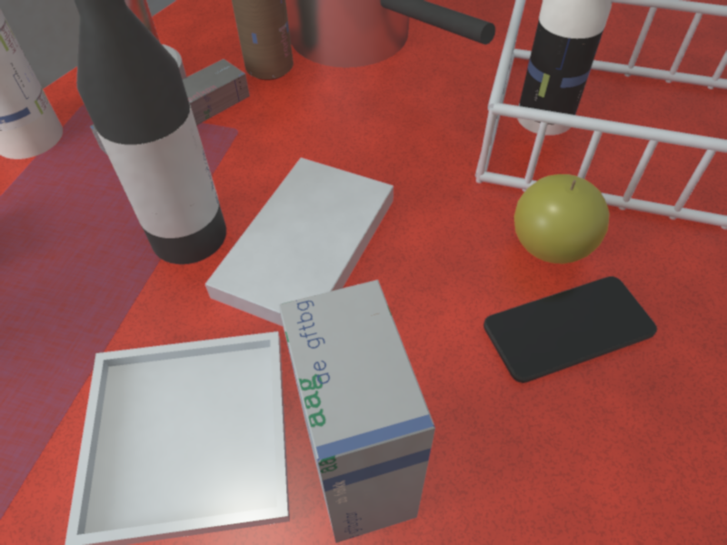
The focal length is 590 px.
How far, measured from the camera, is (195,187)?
0.516 m

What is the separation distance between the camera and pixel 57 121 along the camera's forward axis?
69.0 cm

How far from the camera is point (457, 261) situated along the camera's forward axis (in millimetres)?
573

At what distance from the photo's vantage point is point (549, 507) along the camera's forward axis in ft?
1.421

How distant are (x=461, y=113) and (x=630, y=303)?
1.015 ft

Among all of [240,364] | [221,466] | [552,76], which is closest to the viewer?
[221,466]

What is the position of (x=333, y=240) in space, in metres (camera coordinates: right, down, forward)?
(-0.028, -0.031, 0.561)

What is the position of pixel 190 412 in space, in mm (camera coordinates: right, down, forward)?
(-140, 114, 479)

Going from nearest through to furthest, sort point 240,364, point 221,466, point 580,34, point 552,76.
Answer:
point 221,466 < point 240,364 < point 580,34 < point 552,76

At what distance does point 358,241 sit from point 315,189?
83 mm

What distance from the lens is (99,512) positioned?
433 millimetres

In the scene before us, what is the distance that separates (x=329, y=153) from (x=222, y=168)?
12.1 cm

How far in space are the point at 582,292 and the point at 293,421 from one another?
0.284 m

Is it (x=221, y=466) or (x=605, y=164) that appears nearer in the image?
(x=221, y=466)

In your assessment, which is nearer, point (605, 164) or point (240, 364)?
point (240, 364)

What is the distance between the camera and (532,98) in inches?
25.99

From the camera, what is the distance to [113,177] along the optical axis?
651 millimetres

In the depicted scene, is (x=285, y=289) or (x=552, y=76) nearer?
(x=285, y=289)

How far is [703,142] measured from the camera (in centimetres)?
52.5

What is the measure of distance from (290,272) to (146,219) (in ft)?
0.448

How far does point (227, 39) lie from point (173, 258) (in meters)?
0.395

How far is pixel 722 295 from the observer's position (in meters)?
0.544

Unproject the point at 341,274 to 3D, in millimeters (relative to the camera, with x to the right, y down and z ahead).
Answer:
(-20, 2, 538)
